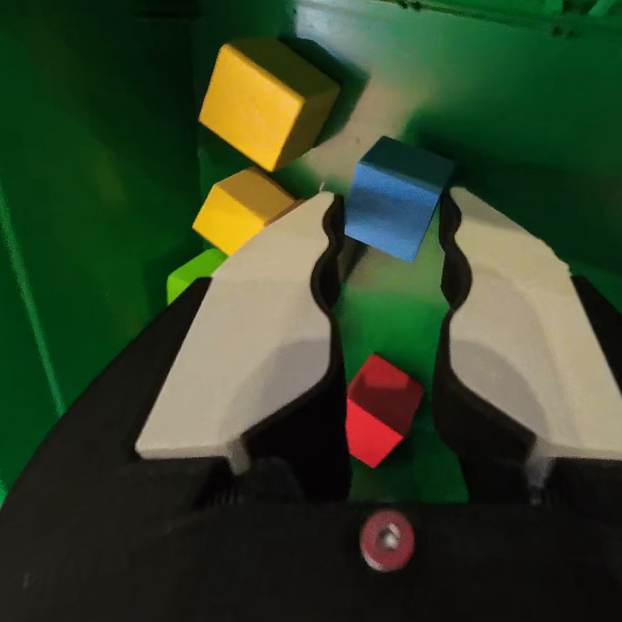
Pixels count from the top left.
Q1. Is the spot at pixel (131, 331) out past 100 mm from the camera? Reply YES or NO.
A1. YES

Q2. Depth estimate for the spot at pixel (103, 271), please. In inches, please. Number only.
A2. 7.3

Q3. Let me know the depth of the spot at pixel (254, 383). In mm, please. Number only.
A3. 77

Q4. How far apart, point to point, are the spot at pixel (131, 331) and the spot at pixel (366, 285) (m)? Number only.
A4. 0.103

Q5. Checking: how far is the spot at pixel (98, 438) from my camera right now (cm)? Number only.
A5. 7.4

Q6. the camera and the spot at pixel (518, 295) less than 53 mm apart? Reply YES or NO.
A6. NO

